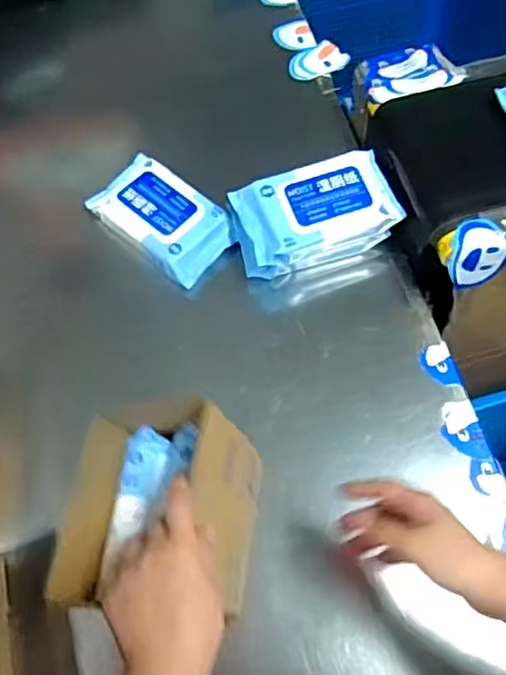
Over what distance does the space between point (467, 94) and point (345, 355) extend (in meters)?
0.35

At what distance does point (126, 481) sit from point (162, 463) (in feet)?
0.11

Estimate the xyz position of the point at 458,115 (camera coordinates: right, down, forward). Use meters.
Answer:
(0.246, -0.265, 0.732)

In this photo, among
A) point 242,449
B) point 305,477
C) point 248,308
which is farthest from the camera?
point 248,308

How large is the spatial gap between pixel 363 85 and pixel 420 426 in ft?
1.41

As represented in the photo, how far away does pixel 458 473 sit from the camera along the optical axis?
669 mm

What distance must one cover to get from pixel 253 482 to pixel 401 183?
1.247 feet

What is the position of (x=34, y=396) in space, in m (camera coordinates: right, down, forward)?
(-0.241, 0.065, 0.717)

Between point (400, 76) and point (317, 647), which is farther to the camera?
point (400, 76)

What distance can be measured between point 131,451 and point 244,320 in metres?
0.23

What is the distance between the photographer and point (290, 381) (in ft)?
2.38

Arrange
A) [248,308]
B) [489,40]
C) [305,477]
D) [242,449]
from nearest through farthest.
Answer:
1. [242,449]
2. [305,477]
3. [248,308]
4. [489,40]

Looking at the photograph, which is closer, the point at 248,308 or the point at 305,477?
the point at 305,477

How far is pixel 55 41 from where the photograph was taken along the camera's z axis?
115.3 cm

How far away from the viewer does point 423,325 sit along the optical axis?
739 millimetres

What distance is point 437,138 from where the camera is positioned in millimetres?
720

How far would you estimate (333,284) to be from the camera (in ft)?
2.59

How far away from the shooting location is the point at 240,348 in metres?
0.74

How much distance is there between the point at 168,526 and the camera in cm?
48.4

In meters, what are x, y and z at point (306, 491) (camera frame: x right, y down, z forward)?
(0.058, 0.164, 0.688)

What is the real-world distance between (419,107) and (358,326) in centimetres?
27.6

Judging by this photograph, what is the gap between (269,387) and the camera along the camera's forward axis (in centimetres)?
72.3

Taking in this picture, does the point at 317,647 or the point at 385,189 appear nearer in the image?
the point at 317,647
